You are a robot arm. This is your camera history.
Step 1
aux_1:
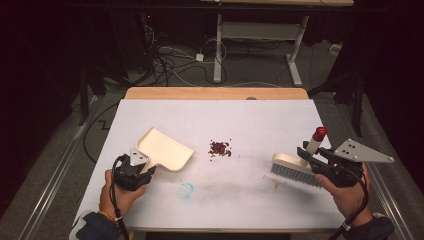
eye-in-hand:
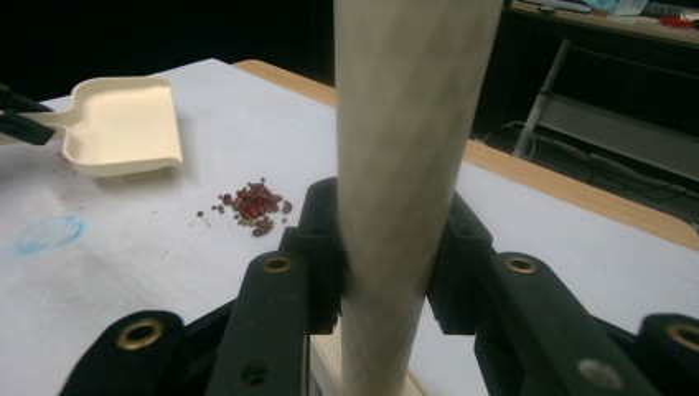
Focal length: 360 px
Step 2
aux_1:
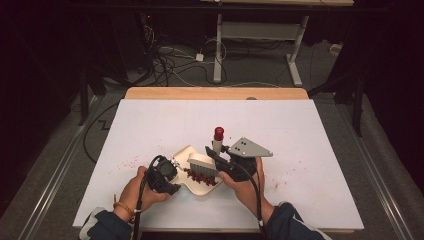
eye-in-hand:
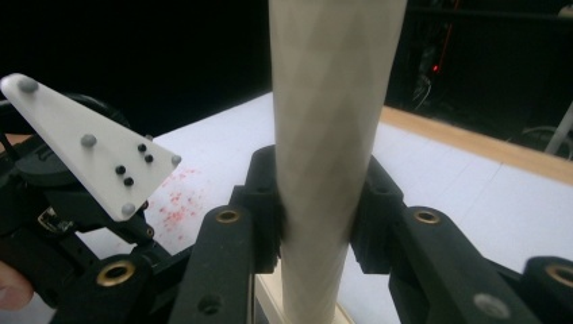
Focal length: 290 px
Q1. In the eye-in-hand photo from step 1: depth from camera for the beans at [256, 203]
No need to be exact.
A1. Somewhere near 37 cm.

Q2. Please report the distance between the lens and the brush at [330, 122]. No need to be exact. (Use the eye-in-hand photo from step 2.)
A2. 6 cm.

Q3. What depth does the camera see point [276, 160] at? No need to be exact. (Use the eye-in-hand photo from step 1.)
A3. Maybe 44 cm.

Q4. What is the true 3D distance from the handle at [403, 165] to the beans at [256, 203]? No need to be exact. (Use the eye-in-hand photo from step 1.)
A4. That's roughly 33 cm.

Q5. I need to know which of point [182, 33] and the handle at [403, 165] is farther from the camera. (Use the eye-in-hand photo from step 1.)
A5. Point [182, 33] is further away.

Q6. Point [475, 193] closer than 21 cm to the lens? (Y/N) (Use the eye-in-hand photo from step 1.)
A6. N

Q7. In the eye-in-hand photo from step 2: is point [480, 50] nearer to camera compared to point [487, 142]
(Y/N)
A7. N

